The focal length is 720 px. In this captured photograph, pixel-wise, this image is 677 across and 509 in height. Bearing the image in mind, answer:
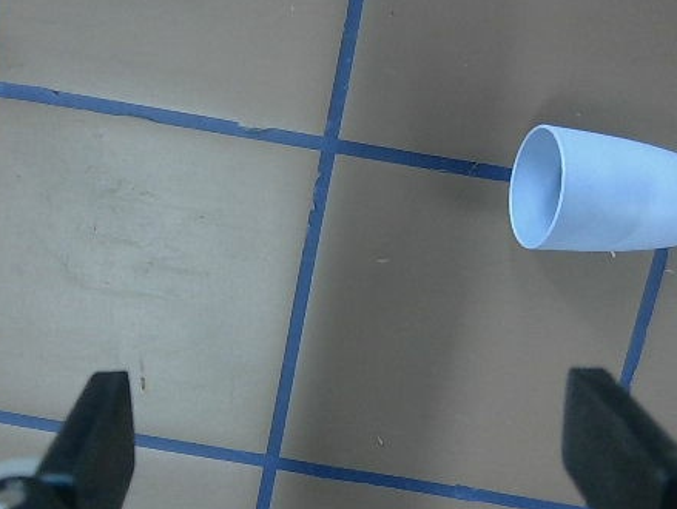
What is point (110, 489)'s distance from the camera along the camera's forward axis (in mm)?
129

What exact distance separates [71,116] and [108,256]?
0.325 feet

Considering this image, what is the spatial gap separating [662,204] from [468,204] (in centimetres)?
11.9

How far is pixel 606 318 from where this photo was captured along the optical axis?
1.703 ft

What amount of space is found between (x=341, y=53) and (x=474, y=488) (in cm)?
32.6

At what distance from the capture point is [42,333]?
50.6cm

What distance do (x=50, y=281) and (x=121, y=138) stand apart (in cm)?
11.4

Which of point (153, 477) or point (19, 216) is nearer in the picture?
point (19, 216)

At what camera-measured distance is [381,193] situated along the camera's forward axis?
19.38 inches

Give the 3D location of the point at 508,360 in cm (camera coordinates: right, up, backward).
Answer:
(11.9, -7.4, -52.3)

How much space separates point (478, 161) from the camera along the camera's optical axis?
1.609ft

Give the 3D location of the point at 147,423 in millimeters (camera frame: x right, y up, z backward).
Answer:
(-139, -122, -524)

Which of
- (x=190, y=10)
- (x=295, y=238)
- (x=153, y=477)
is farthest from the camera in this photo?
(x=153, y=477)

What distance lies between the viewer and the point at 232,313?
1.665 feet

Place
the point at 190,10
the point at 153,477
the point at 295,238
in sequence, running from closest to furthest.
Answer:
1. the point at 190,10
2. the point at 295,238
3. the point at 153,477

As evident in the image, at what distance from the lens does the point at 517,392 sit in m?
0.529

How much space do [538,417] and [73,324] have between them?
0.339 metres

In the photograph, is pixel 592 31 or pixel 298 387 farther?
pixel 298 387

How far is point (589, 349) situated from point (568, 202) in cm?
14.7

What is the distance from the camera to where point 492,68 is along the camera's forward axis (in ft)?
1.563

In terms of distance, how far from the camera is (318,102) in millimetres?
476

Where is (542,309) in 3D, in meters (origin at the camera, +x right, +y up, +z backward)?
(0.141, -0.038, -0.516)
